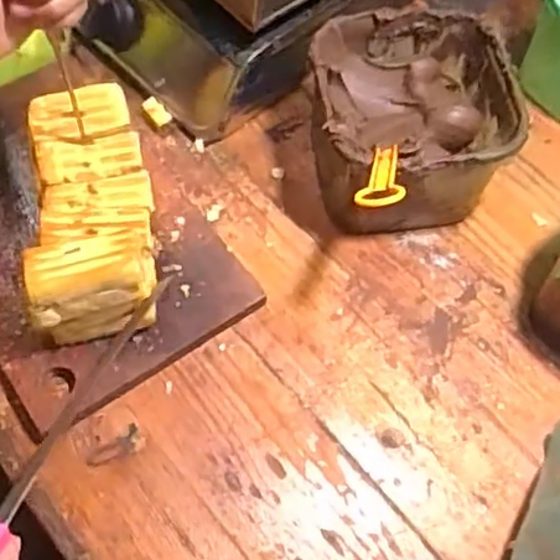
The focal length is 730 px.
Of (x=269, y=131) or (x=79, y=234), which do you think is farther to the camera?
(x=269, y=131)

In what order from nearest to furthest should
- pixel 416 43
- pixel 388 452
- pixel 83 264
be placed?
pixel 83 264, pixel 388 452, pixel 416 43

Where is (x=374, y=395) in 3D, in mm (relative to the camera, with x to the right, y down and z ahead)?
(69, 85, 536)

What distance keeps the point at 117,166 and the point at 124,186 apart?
0.017 m

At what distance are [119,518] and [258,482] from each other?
9.6 cm

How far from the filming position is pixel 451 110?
0.560m

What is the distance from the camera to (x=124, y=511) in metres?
0.480

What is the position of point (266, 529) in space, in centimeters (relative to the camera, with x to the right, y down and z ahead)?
(-0.9, 16.6, 48.3)

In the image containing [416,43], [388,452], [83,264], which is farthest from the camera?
[416,43]

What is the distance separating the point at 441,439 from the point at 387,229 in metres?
0.176

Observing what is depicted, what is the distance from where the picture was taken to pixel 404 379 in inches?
21.33

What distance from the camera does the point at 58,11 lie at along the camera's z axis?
41.1cm

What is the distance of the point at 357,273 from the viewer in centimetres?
58.4

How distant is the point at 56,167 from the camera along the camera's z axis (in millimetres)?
530

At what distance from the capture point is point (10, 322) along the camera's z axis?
52.7 centimetres

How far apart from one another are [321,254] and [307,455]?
0.540ft

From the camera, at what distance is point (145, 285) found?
0.484 metres

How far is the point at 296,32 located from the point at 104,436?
0.359 metres

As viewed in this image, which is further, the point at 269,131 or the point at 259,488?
the point at 269,131

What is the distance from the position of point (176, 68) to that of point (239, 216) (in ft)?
0.659

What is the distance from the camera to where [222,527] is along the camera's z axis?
0.482 meters

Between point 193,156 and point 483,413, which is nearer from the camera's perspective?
point 483,413

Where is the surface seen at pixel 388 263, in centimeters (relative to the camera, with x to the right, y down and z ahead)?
(8.7, -1.3, 59.1)
